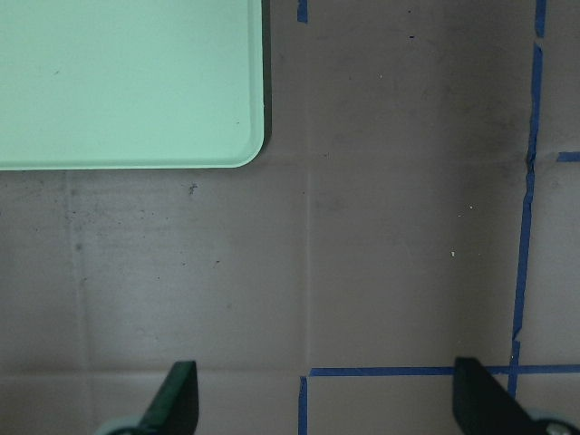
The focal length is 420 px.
Less than 25 cm from the camera: is that where pixel (348,367) is? (yes/no)
Answer: no
Compare pixel (268,418) with pixel (375,33): which one is closer to the camera?
Answer: pixel (375,33)
Could you tell me how far apart pixel (268,418) and pixel (375,33) really are?
Answer: 42.8 cm
In three-dimensional space, how far apart are pixel (449,293) and pixel (521,234)?
Answer: 9.8 cm
So how far away from us is pixel (86,13) in this picture?
Answer: 40.5 cm
What's the range from the camera to pixel (449,293)?
Answer: 45.6 cm
Estimate depth: pixel (521,234).
Answer: 44.6 cm
Has pixel (382,418) got more than 100 cm of space between it and the camera? (yes/no)
Answer: no
